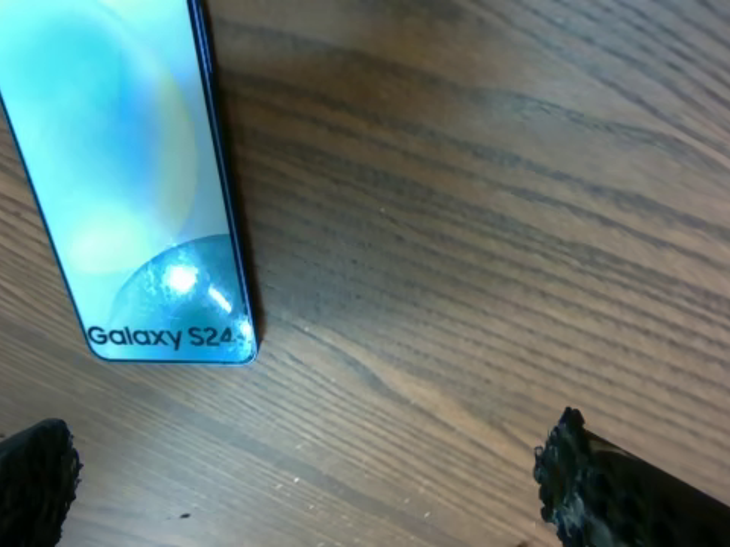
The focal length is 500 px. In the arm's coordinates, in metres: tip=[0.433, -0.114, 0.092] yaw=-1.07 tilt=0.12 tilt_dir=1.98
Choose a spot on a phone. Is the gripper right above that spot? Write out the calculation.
Phone: at (98, 61)
Spot straight below the gripper: (346, 254)
Offset right in the image ≈ -0.079 m
Offset up in the image ≈ 0.065 m
Image right, in the arm's axes = (cos(yaw), sin(yaw)) = (cos(-1.07), sin(-1.07)) = (0.480, -0.877)
Image up, in the arm's axes = (-sin(yaw), cos(yaw)) = (0.877, 0.480)
Move = offset right · image right + offset up · image up = -0.079 · (0.480, -0.877) + 0.065 · (0.877, 0.480) = (0.019, 0.100) m
Goal = tip + move = (0.433, -0.114) + (0.019, 0.100) = (0.452, -0.014) m
Length of the move = √(0.019² + 0.100²) = 0.102 m
Lined up (within 0.02 m)? 0.102 ≥ 0.02, so no
